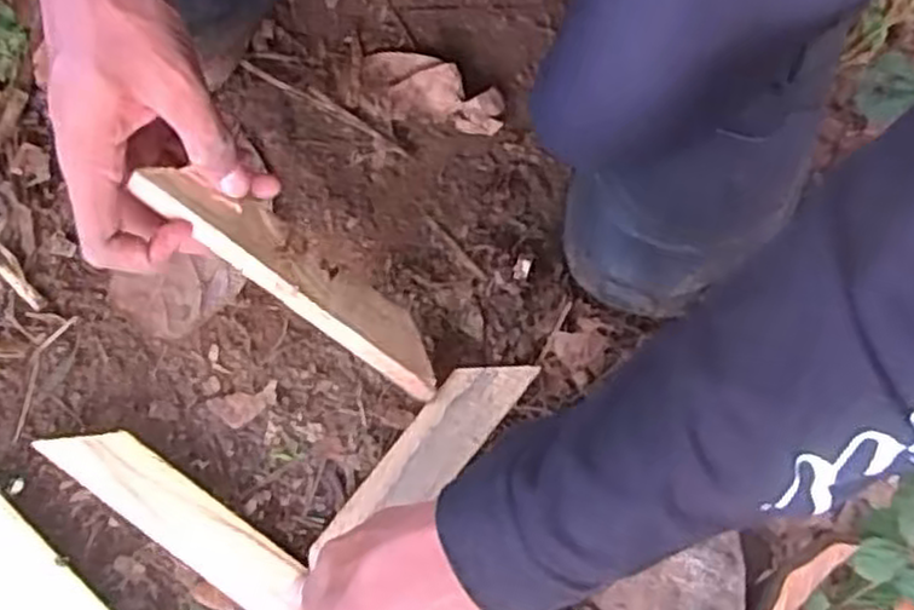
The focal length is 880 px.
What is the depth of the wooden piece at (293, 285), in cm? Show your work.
Opposite edges: (143, 167), (437, 380)
Real size ≈ 16.8 cm
Size in the image = √((437 − 143)² + (380 − 167)²) = 363 px
Distance from the camera = focal length × real size / size in the image = 880 × 16.8 / 363 = 40.7 cm
